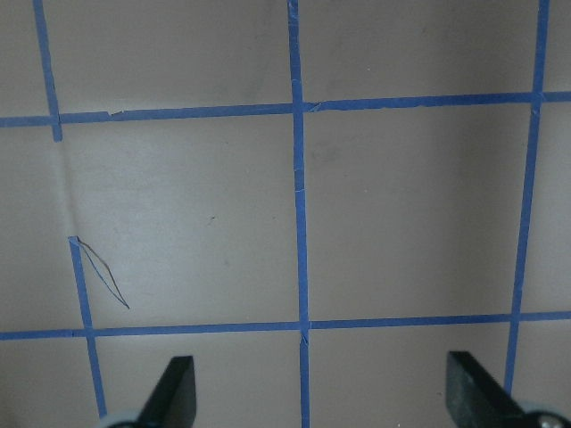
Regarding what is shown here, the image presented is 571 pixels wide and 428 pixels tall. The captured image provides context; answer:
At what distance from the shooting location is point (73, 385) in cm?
49.6

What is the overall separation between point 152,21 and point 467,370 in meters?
0.403

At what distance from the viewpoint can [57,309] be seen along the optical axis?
47.1 centimetres

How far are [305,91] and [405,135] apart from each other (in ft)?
0.365

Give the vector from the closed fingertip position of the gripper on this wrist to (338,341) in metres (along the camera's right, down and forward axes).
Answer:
(0.047, 0.091, 0.320)

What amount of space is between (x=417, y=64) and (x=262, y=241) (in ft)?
0.785

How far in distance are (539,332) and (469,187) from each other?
196mm

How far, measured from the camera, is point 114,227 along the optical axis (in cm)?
44.8

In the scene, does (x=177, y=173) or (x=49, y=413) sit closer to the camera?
(x=177, y=173)

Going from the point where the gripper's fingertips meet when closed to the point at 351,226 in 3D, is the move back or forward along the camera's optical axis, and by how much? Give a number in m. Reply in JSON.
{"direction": "forward", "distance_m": 0.287}

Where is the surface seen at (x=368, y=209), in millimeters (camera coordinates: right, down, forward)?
(87, -4, 443)

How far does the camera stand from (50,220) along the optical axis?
17.57 inches

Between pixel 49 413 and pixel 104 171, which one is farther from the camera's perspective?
pixel 49 413

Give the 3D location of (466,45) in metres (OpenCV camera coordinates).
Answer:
(0.174, -0.164, 0.404)

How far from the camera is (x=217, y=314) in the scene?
473 millimetres

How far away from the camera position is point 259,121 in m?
0.421

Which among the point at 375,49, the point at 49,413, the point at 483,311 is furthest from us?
the point at 49,413

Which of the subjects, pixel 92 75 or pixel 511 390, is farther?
pixel 511 390

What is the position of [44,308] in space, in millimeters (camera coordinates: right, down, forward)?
(-277, 107, 471)

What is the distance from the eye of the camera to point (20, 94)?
0.415m

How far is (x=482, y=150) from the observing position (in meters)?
0.427

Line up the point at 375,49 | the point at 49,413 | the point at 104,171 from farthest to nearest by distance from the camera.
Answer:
the point at 49,413, the point at 104,171, the point at 375,49

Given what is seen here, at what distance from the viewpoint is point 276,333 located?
1.568 ft

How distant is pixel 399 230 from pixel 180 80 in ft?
0.900

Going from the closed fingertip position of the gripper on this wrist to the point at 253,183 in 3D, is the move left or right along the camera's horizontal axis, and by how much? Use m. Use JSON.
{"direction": "left", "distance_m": 0.047}

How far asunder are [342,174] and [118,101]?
0.239m

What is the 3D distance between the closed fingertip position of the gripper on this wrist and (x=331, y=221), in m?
0.293
